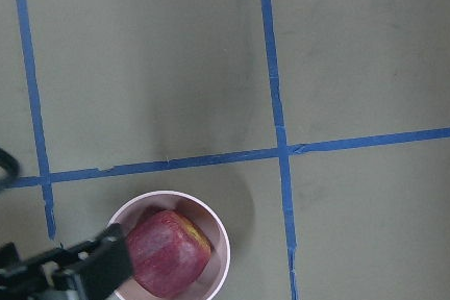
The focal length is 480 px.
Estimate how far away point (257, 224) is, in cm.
50.7
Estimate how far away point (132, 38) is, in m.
0.49
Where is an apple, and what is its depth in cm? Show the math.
Pixel: (169, 248)
Opposite edges: (137, 281), (194, 224)
Apparent span = √((194 − 137)² + (281 − 224)²) = 81 px
True span ≈ 7.6 cm
Depth = focal length × true span ÷ apparent span = 480 × 7.6 ÷ 81 = 45.0 cm
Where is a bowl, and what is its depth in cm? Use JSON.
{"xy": [146, 204], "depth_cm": 48.5}
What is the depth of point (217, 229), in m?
0.50
